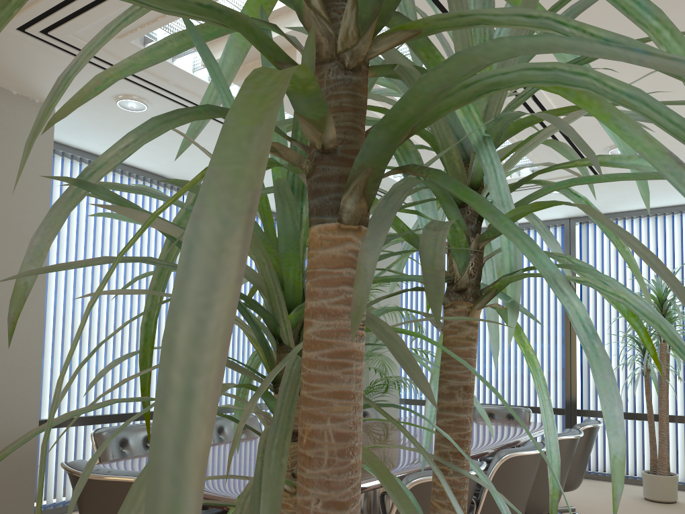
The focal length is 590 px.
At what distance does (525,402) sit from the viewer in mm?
7183

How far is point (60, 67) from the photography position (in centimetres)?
374

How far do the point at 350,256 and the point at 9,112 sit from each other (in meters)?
4.33

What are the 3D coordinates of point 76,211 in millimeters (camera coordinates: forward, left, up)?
(5201, 2298, 387)

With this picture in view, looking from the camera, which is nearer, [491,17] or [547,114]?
[491,17]

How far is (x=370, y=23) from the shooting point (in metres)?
0.43

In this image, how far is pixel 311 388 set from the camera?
428 mm

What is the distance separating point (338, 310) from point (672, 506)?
6.22 metres

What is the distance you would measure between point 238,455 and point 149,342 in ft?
9.23

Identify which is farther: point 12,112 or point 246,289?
point 246,289

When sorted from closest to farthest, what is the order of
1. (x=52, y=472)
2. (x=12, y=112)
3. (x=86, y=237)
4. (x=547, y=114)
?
1. (x=547, y=114)
2. (x=12, y=112)
3. (x=52, y=472)
4. (x=86, y=237)

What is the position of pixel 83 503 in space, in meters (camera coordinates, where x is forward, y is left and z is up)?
(2.31, 1.05, -1.00)

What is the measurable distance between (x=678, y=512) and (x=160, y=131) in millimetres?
6027

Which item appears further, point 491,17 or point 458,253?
point 458,253

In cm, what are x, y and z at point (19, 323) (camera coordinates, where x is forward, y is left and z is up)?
(392, 215, -44)

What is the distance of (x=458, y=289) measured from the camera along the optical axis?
619mm

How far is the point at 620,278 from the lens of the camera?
22.4 feet

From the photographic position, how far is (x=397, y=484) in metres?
0.44

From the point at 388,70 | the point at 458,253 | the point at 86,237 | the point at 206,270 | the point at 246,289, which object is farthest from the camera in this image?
the point at 246,289

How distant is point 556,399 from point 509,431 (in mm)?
2656

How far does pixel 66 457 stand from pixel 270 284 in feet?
16.9

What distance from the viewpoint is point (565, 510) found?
15.5 feet

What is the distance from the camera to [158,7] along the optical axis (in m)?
0.44
